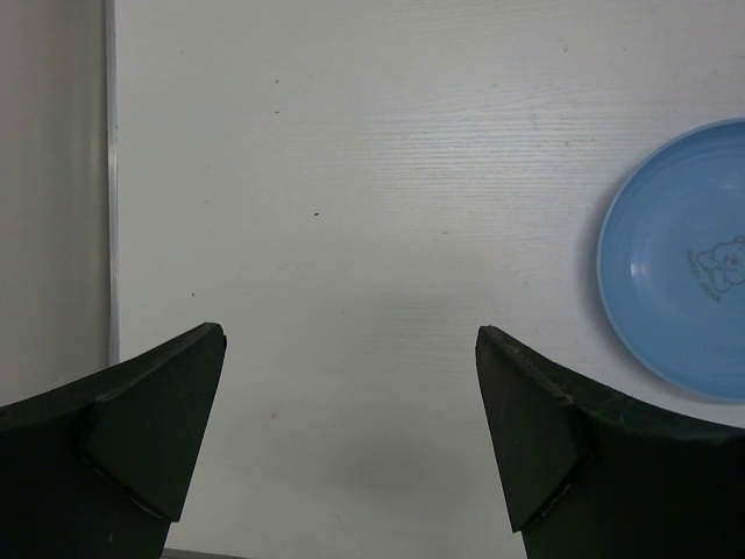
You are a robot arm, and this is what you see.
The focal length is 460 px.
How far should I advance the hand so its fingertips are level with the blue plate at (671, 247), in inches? 6.2 in
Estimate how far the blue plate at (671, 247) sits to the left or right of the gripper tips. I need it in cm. Right by 23.7 cm
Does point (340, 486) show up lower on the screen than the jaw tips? Yes
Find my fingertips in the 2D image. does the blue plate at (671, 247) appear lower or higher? Higher
